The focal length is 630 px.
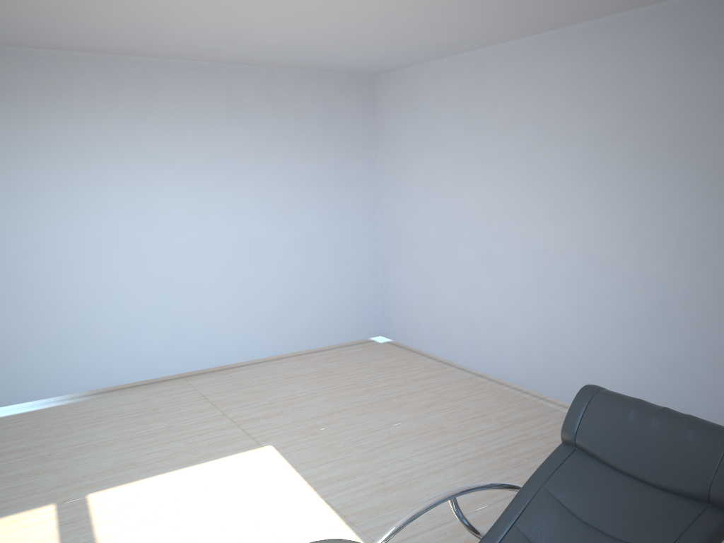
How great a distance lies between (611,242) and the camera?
453 centimetres

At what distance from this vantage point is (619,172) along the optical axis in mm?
4424

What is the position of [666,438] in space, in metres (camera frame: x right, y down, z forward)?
(1.15, 0.63, 2.36)

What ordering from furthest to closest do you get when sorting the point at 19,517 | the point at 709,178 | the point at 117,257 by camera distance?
the point at 117,257 → the point at 709,178 → the point at 19,517

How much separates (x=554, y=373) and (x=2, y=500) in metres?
3.99

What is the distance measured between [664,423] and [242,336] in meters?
4.56

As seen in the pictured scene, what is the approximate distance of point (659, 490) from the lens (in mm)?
2322

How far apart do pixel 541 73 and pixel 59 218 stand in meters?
4.12

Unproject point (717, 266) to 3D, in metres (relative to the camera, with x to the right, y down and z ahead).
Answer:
(2.22, -0.03, 3.91)

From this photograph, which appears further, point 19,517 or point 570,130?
point 570,130

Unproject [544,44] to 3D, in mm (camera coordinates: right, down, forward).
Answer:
(1415, -1759, 4853)

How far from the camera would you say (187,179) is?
19.1 ft

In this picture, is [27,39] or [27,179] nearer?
[27,39]

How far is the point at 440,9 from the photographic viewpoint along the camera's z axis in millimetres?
4093

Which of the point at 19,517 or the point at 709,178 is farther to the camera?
the point at 709,178

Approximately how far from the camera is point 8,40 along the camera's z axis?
4.72 m

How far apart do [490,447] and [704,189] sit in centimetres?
218

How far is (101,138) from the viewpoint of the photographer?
17.6 feet

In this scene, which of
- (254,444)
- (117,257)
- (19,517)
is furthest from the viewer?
(117,257)

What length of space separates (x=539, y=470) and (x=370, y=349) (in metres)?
4.28

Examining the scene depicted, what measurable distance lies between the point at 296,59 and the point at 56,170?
90.2 inches

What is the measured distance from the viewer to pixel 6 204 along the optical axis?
199 inches

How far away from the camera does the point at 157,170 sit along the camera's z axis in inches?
223
